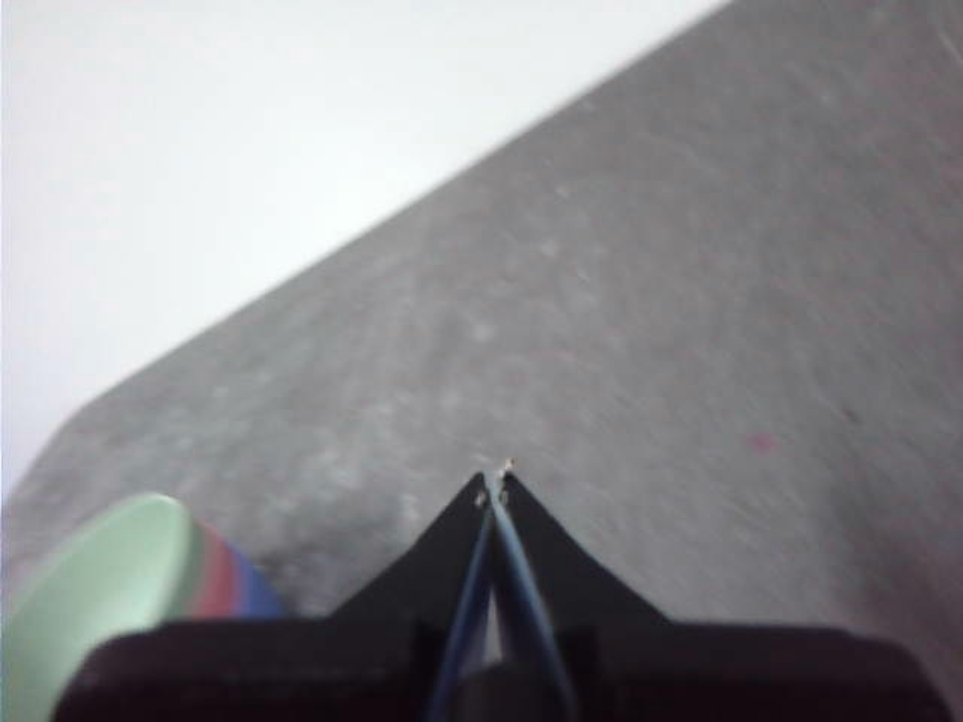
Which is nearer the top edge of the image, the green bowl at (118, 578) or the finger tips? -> The finger tips.
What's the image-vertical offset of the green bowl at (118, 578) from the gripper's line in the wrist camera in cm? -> down: 16.3
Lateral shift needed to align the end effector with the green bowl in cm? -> left: 19.5
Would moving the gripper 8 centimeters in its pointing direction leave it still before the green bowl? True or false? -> True.
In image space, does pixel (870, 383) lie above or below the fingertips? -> Above.
